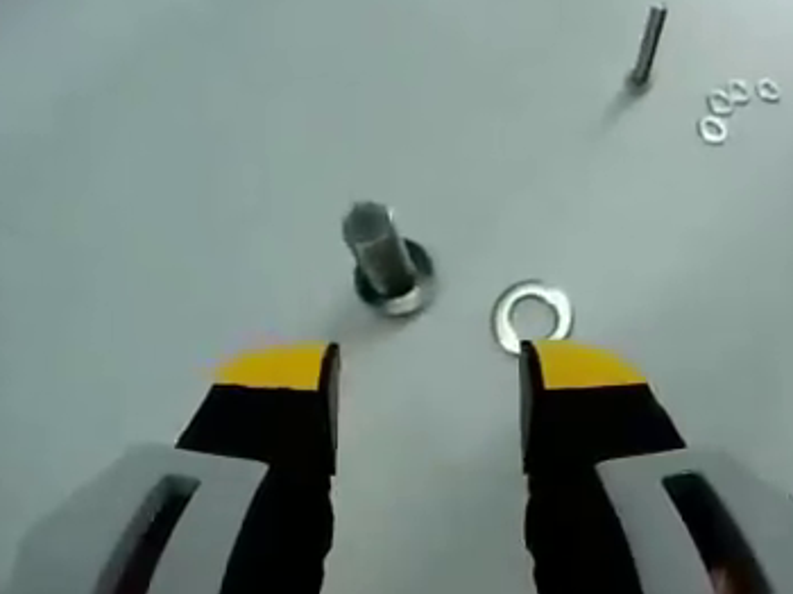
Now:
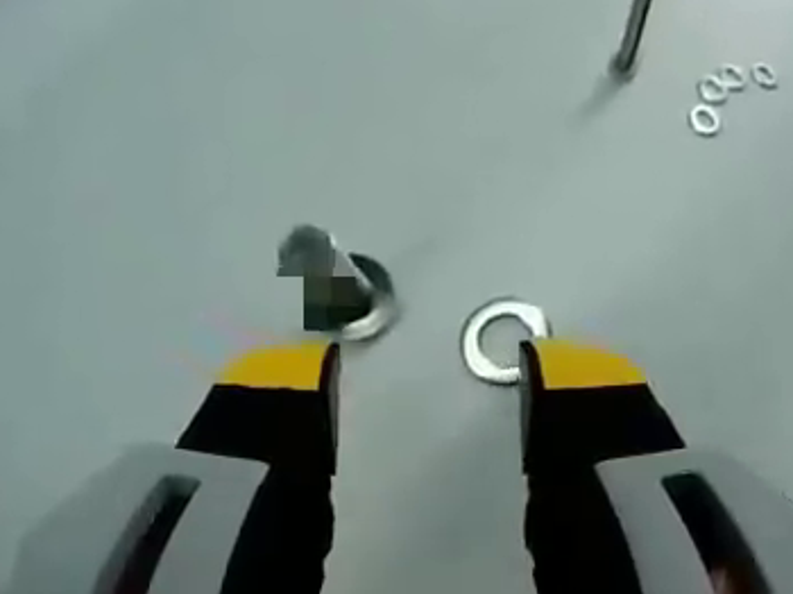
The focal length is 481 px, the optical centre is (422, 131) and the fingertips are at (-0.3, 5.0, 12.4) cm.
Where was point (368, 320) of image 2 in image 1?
[410, 296]
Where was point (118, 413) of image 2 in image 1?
[143, 401]
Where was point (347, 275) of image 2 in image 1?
[398, 251]
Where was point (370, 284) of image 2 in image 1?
[413, 264]
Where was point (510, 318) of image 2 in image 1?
[537, 299]
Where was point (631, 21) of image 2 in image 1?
[645, 39]
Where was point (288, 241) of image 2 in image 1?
[350, 216]
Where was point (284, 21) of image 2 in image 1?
[321, 33]
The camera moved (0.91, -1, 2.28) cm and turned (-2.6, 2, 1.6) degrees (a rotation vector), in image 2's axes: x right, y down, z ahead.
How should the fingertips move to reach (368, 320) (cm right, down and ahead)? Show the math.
In image 1: (410, 296)
Lens distortion: too large to triangulate
Estimated depth: about 17.8 cm
Right of the camera: about -2.1 cm
Down from the camera: about 7.5 cm
From the fingertips = (right, down, depth) - fingertips = (-2.1, 7.5, 17.8) - (-0.3, 5.0, 12.4) = (-1.8, 2.5, 5.4) cm
If I closed now, would that point be between the fingertips? no
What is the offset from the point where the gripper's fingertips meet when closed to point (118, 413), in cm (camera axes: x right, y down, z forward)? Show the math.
In image 1: (143, 401)
Lens distortion: too large to triangulate
Estimated depth: about 16.7 cm
Right of the camera: about -14.7 cm
Down from the camera: about 13.6 cm
From the fingertips = (right, down, depth) - fingertips = (-14.7, 13.6, 16.7) - (-0.3, 5.0, 12.4) = (-14.4, 8.6, 4.3) cm
If I closed now, would that point be between the fingertips? no
